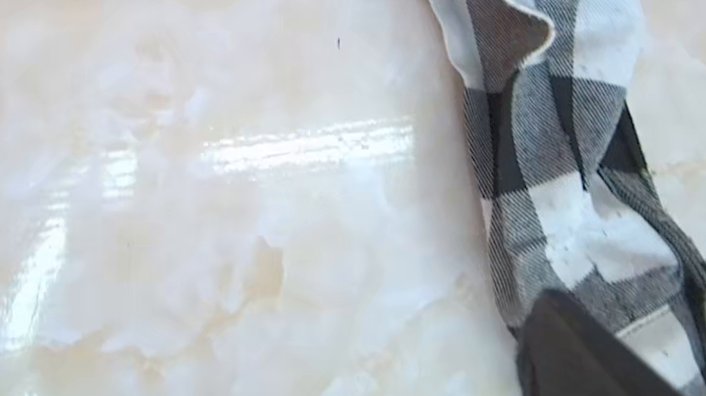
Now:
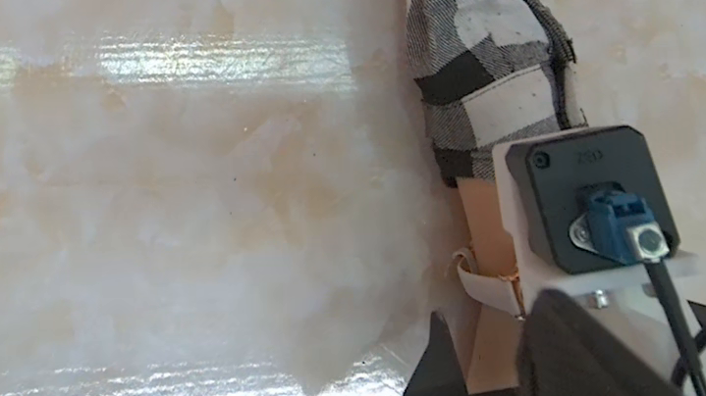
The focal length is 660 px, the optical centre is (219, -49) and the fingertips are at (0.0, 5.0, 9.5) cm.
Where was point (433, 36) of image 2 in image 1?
[521, 277]
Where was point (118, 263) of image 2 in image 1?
out of view
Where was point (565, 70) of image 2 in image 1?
[704, 304]
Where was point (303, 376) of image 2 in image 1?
out of view
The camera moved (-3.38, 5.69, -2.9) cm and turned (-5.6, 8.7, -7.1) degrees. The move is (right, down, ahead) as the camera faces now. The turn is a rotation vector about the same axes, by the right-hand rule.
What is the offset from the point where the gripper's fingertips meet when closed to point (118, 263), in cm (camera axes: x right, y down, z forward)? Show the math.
Same point in image 1: out of view, so can't triangulate
Estimated depth ≈ 26.7 cm
Right of the camera ≈ -4.1 cm
Down from the camera ≈ 11.8 cm
From the fingertips = (right, down, depth) − fingertips = (-4.1, 11.8, 26.7) − (0.0, 5.0, 9.5) = (-4.1, 6.8, 17.2) cm
Would closing now pinch that exact spot? no
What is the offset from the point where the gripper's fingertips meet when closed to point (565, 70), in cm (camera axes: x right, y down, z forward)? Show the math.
Same point in image 1: (704, 304)
Lens distortion: small
With the camera's turn undone = (704, 304) rotated by (5.6, -8.7, 7.1) degrees = (511, 243)
Disparity in y = 243 − 70 = 173 px
Pixels from centre = 243 − (-49) = 292 px
Depth = (focal length × move down − pixels from centre × move ahead) / disparity = (660 × 5.69 − 292 × (-2.9)) / 173 = (3755.4 − (-846.8)) / 173 = 4602.2 / 173 = 26.6 cm
Right of the camera ≈ 14.0 cm
Down from the camera ≈ 4.5 cm
From the fingertips = (right, down, depth) − fingertips = (14.0, 4.5, 26.6) − (0.0, 5.0, 9.5) = (14.0, -0.5, 17.1) cm
Would closing now pinch that exact spot? no
